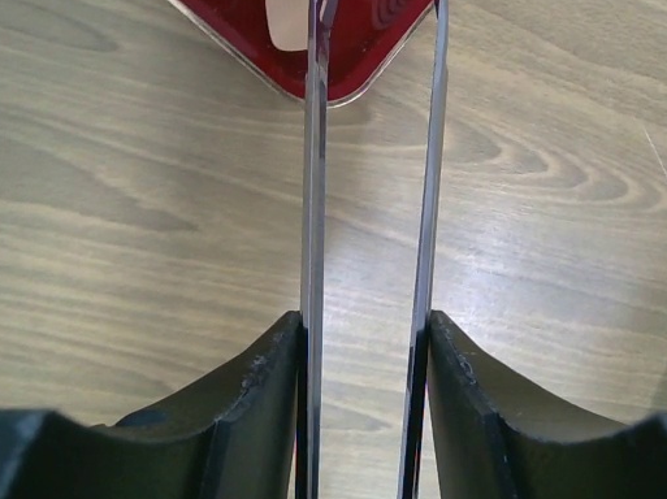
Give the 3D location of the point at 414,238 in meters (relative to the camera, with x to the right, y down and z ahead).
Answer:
(0.043, -0.006, 0.269)

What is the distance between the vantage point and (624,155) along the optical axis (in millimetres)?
263

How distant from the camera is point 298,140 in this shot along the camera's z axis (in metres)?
0.253

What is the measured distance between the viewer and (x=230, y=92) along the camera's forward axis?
24.6cm

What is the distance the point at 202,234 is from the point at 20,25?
0.390 feet

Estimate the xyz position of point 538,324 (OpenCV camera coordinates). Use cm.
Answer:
(11.9, 4.3, 28.5)

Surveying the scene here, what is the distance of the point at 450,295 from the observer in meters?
0.278

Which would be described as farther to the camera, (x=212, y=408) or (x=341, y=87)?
(x=341, y=87)

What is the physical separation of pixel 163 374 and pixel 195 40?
6.77 inches

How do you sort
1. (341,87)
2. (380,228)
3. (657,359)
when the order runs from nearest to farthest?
(341,87) → (380,228) → (657,359)

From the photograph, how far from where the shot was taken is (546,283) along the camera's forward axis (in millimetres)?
279

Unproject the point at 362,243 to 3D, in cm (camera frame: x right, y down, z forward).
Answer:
(1.5, -0.3, 26.8)

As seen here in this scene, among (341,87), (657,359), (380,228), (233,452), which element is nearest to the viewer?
(233,452)

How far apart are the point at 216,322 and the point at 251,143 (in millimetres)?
96

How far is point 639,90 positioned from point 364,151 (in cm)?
14.8

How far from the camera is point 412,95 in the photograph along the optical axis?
250 mm

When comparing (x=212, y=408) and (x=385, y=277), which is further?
(x=385, y=277)

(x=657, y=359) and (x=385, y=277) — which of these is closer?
(x=385, y=277)

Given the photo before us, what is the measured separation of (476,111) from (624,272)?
129mm

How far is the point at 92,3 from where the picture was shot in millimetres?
234

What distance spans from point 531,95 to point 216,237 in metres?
0.176

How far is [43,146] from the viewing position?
24.8 cm

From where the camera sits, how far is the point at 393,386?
291 millimetres
